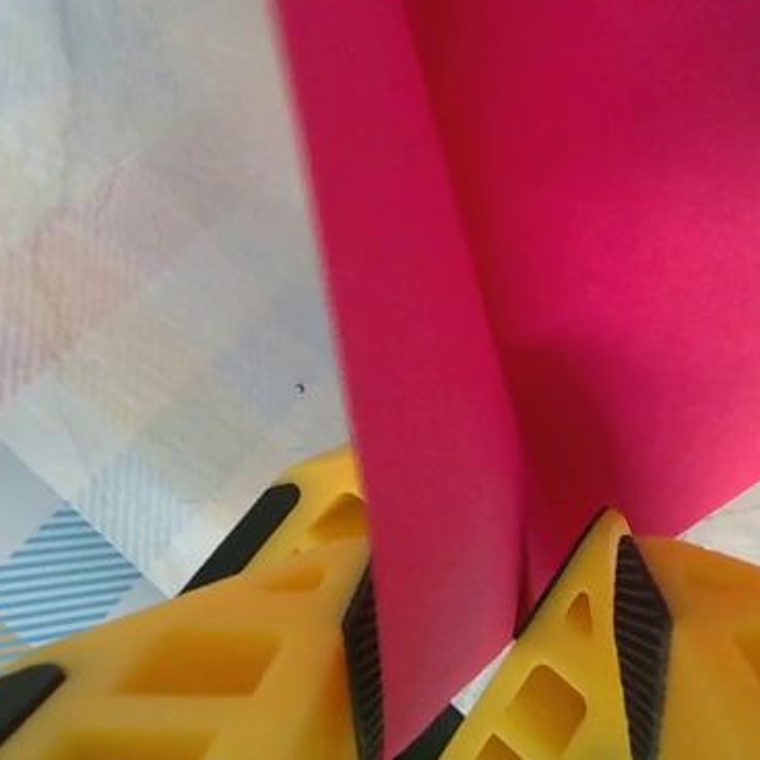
**Question:** To aim straight at the paper located at (756, 32), how far up or down in the gripper frame should the gripper travel?
**Answer:** In the gripper's frame, the paper located at (756, 32) sits relative to its pointing line, up or down, at 2.3 inches up.

**Question:** how much do we shift the wrist sideways to center the fingers on the paper located at (756, 32)
**Answer:** In the left-right direction, the paper located at (756, 32) is displaced from the claw by 1.0 inches right.

**Question:** Can you tell how far the paper located at (756, 32) is from the camera?
**Answer:** Along the camera's viewing axis, the paper located at (756, 32) is 3.3 inches out.

